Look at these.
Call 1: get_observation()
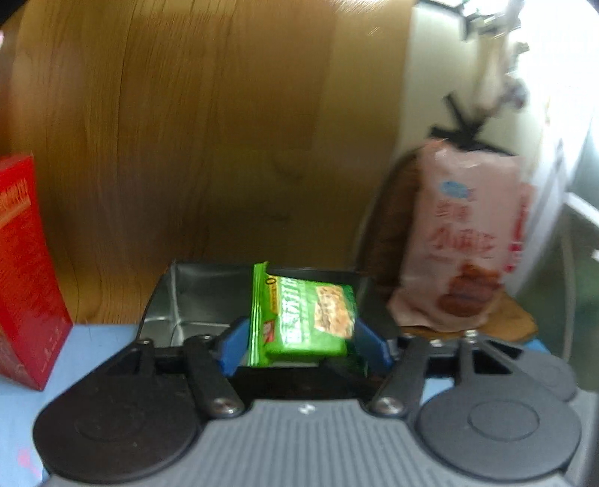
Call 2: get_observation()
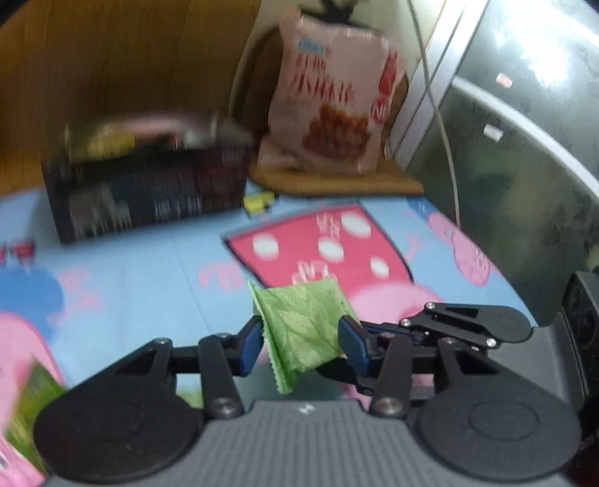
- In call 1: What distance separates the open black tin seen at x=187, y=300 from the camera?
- 24.4 centimetres.
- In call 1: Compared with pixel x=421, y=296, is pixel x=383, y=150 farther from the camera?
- No.
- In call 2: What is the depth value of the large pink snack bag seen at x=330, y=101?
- 33.9 centimetres.
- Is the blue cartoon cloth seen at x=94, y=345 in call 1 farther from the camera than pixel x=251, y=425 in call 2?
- Yes.
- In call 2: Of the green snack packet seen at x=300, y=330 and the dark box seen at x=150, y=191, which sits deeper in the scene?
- The dark box.
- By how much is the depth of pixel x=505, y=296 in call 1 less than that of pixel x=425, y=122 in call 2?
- 7.5 centimetres.
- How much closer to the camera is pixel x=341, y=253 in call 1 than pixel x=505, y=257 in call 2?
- 13.7 centimetres.
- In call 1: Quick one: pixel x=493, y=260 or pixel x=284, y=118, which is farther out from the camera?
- Pixel x=493, y=260.
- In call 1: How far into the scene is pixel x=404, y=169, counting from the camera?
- 30.2 centimetres.
